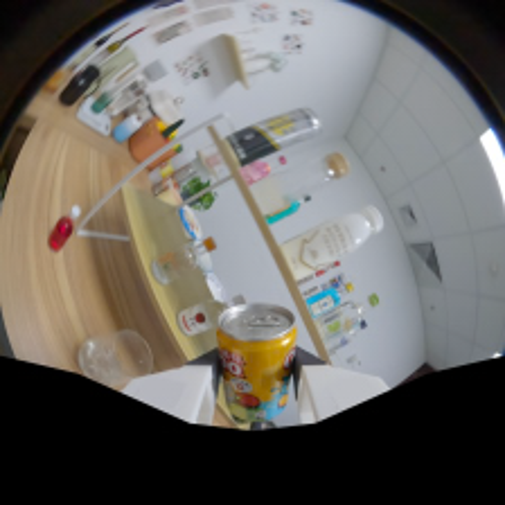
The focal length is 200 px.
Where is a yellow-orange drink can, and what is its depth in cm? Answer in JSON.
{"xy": [258, 359], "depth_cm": 9.0}
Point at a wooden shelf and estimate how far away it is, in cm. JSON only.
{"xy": [253, 197], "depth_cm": 24.1}
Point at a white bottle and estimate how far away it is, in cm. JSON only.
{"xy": [334, 242], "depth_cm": 22.2}
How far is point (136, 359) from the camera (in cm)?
19.7
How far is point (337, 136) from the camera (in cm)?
191.0
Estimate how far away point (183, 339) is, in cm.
24.3
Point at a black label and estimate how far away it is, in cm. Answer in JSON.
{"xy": [271, 136], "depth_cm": 23.7}
